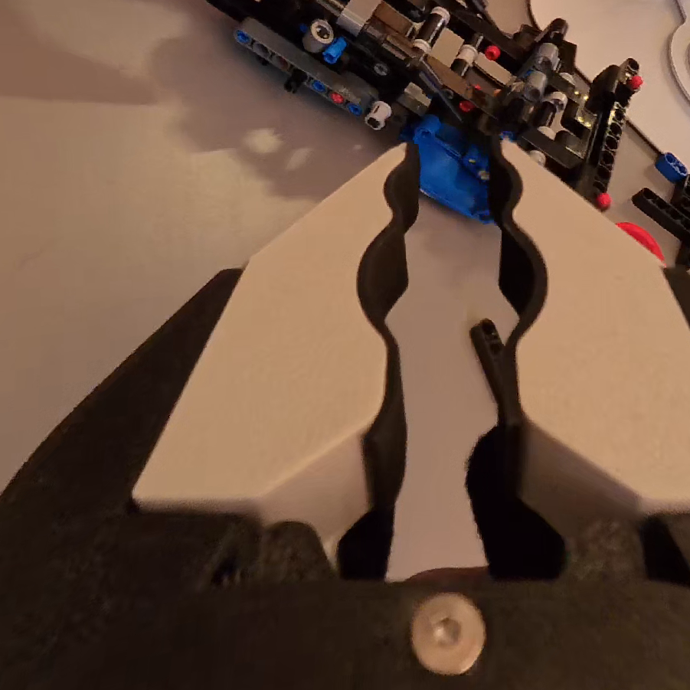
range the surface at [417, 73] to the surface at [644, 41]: 193 mm.
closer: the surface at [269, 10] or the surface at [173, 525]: The surface at [173, 525].
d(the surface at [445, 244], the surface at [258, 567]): 188 mm.
